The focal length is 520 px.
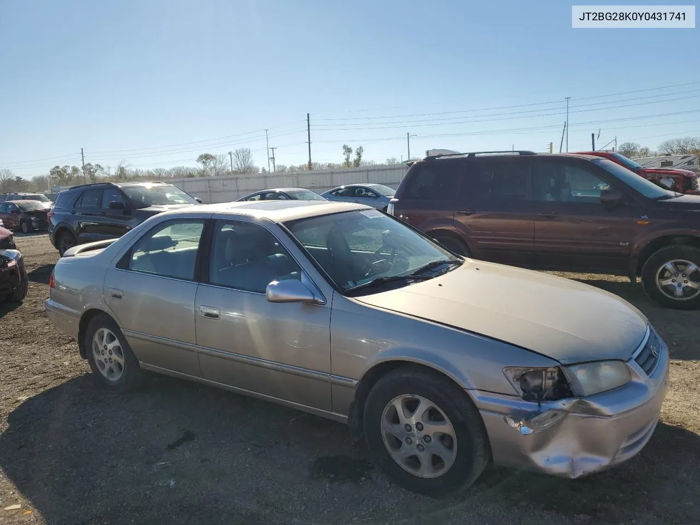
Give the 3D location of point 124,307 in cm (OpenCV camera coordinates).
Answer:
(-176, 35, 409)

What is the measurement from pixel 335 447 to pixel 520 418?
138 cm

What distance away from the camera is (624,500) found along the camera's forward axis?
8.75 ft

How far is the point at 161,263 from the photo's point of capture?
4.03 m

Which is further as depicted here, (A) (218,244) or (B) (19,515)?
(A) (218,244)

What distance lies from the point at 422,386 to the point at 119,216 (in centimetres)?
904

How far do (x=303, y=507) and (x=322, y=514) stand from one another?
0.13 meters

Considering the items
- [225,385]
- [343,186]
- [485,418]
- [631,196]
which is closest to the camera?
[485,418]

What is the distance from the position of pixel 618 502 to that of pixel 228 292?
8.37 ft

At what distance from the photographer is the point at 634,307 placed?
3.41m

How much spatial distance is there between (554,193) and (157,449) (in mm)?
5589

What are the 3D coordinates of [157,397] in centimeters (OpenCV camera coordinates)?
(-158, 111, 430)

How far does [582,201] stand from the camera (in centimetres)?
662

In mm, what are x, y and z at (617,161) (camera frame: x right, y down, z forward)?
(6293, -2385, 12281)

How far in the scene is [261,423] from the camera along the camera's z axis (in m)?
3.77

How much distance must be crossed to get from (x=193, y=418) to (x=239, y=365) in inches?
30.3

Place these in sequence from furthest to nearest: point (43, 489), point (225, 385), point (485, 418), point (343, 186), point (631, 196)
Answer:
point (343, 186) > point (631, 196) > point (225, 385) > point (43, 489) > point (485, 418)

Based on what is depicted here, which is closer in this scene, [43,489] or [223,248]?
[43,489]

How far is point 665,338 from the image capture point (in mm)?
5055

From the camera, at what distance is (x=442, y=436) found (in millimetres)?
2709

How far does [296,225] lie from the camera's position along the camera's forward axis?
11.7 feet

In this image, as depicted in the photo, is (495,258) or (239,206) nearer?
(239,206)

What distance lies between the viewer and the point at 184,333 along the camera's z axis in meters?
3.73
